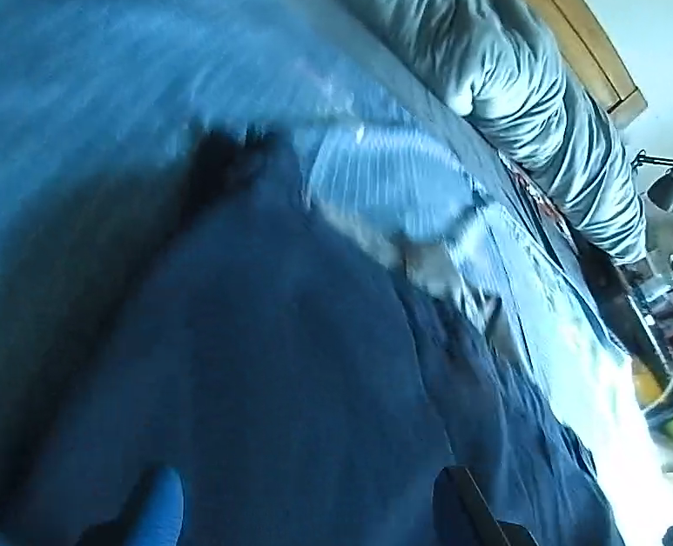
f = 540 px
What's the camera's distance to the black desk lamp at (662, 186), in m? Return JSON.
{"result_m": 1.599}
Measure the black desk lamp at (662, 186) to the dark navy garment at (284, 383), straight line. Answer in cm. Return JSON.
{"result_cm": 183.1}
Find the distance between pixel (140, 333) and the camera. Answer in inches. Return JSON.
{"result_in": 7.7}
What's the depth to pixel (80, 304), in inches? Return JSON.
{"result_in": 7.5}
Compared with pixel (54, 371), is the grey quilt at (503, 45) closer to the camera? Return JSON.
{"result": false}
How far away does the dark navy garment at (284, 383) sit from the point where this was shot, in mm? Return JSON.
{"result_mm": 228}
